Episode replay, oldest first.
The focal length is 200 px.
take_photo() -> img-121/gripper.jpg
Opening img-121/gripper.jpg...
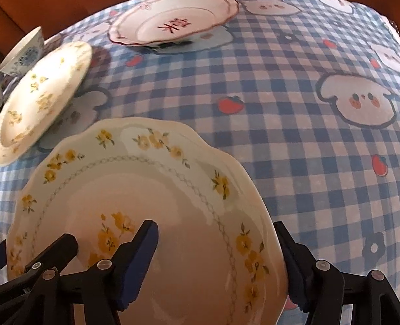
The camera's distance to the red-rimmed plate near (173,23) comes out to 242 millimeters.
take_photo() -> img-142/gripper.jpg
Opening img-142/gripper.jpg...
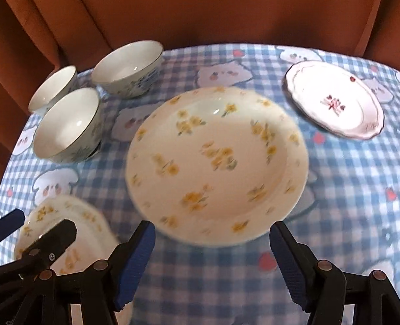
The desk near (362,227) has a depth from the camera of 181 millimeters.
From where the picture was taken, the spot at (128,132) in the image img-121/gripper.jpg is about 137 millimeters away.
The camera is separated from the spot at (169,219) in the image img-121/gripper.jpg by 128 millimeters.
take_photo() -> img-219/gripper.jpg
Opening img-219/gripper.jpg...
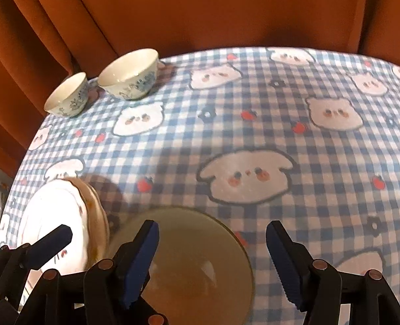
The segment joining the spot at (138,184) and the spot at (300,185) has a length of 212 millimeters.
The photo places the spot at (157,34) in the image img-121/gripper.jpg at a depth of 235 millimeters.
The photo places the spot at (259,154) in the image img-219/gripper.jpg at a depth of 257 millimeters.
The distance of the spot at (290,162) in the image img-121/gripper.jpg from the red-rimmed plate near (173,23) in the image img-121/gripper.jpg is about 249 millimeters.
